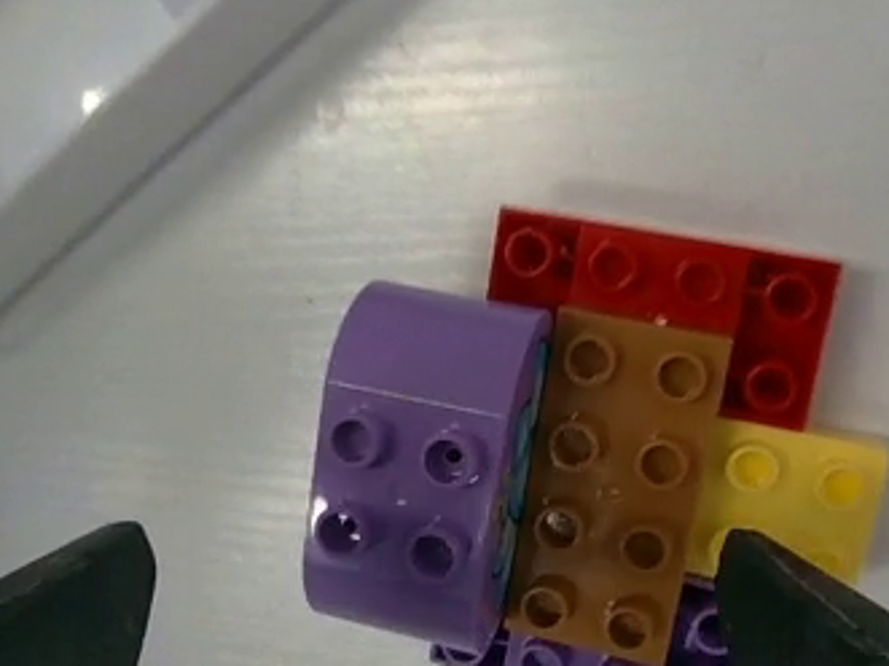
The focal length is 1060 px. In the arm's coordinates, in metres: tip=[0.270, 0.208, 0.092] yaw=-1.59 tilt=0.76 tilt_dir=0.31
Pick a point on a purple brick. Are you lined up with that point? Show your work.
Purple brick: at (431, 396)
Spot straight below the gripper: (484, 512)
Error right in the image ≈ -0.009 m
Error up in the image ≈ 0.019 m
Image right, in the arm's axes = (cos(yaw), sin(yaw)) = (cos(-1.59), sin(-1.59)) = (-0.019, -1.000)
Image up, in the arm's axes = (-sin(yaw), cos(yaw)) = (1.000, -0.019)
Move = error right × image right + error up × image up = -0.009 × (-0.019, -1.000) + 0.019 × (1.000, -0.019) = (0.019, 0.009) m
Target = tip + move = (0.270, 0.208) + (0.019, 0.009) = (0.289, 0.217) m
Distance to move = √(0.019² + 0.009²) = 0.021 m
Lined up (within 0.02 m)? 0.021 ≥ 0.02, so no
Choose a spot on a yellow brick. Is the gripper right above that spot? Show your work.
Yellow brick: at (807, 490)
Spot straight below the gripper: (484, 512)
Error right in the image ≈ 0.050 m
Error up in the image ≈ -0.002 m
Image right, in the arm's axes = (cos(yaw), sin(yaw)) = (cos(-1.59), sin(-1.59)) = (-0.019, -1.000)
Image up, in the arm's axes = (-sin(yaw), cos(yaw)) = (1.000, -0.019)
Move = error right × image right + error up × image up = 0.050 × (-0.019, -1.000) + (-0.002) × (1.000, -0.019) = (-0.003, -0.050) m
Target = tip + move = (0.270, 0.208) + (-0.003, -0.050) = (0.267, 0.158) m
Distance to move = √((-0.003)² + (-0.050)²) = 0.050 m
Lined up (within 0.02 m)? 0.050 ≥ 0.02, so no
